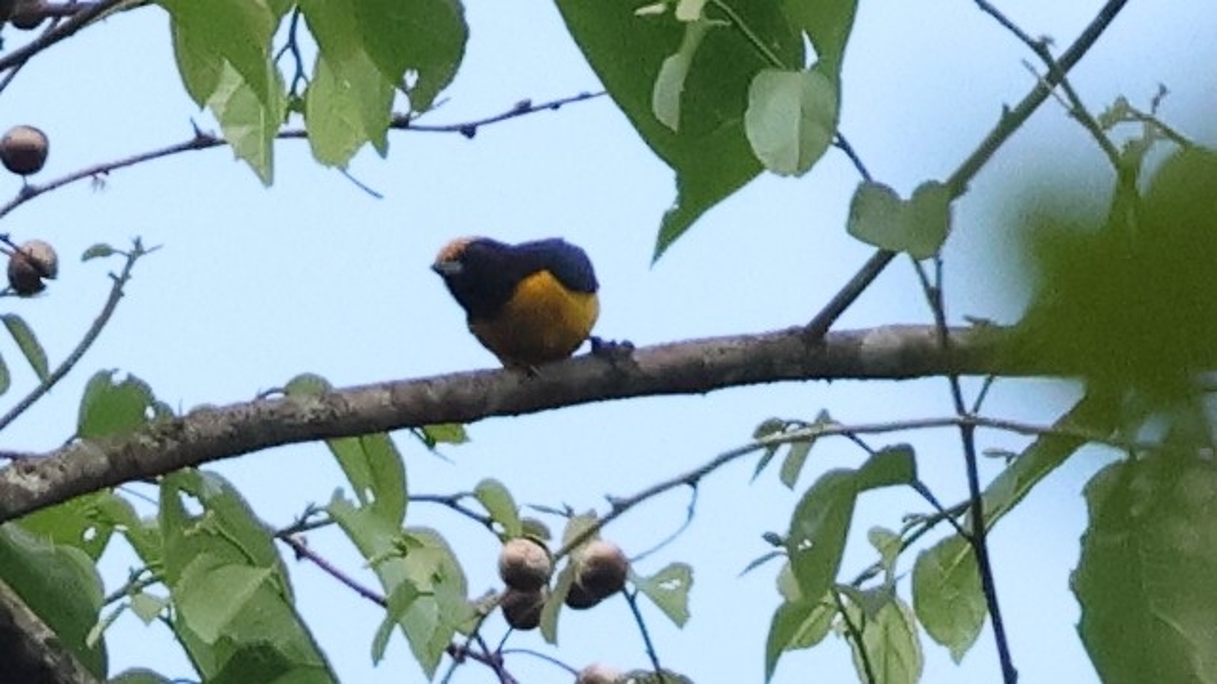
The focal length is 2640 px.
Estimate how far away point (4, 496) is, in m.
0.824
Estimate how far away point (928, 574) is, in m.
0.863
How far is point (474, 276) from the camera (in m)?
1.177
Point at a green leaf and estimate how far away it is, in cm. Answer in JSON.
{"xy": [411, 580], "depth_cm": 90.0}
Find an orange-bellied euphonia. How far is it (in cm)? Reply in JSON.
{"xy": [521, 295], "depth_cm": 112.4}
